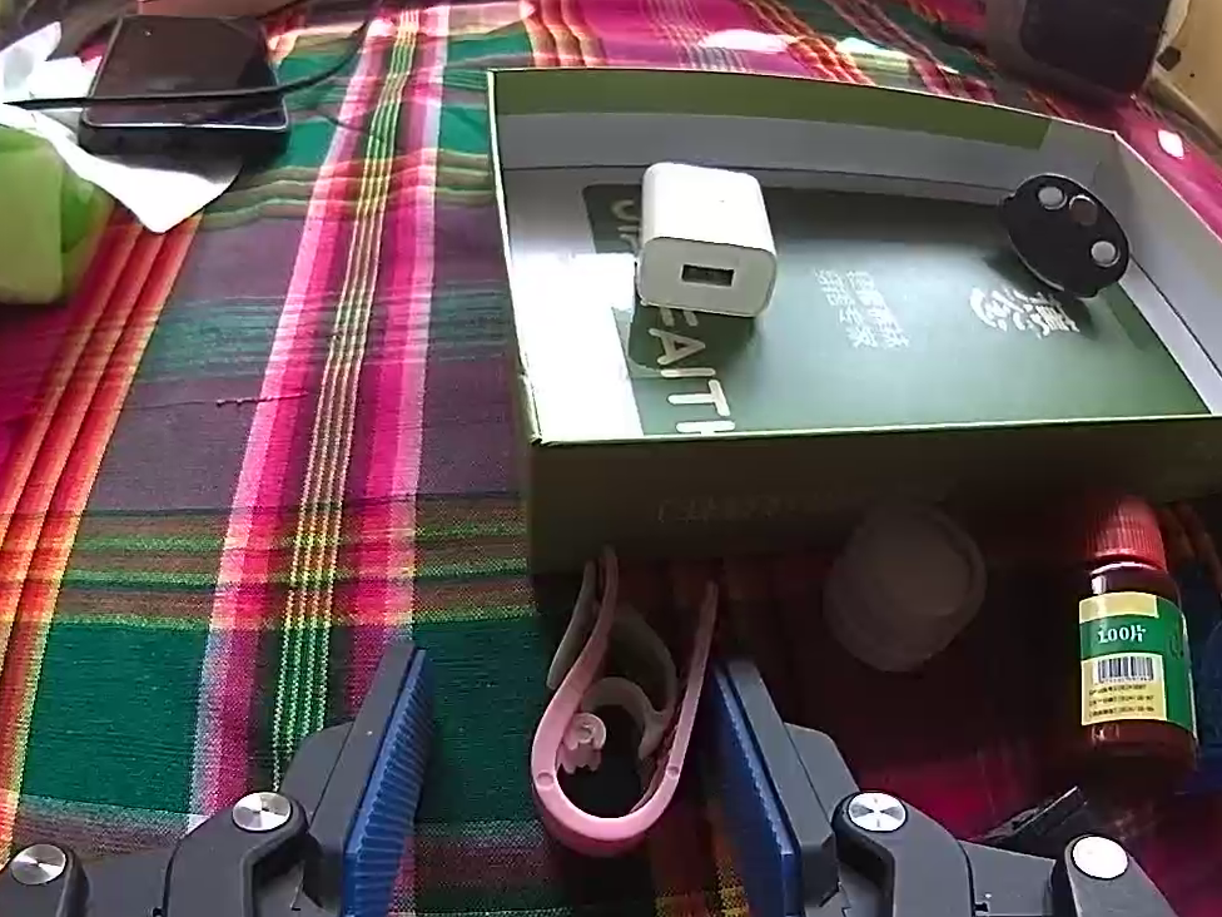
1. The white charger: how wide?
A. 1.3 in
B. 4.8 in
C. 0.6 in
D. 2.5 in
A
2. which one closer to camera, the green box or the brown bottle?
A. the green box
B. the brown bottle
B
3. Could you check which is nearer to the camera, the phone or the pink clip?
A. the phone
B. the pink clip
B
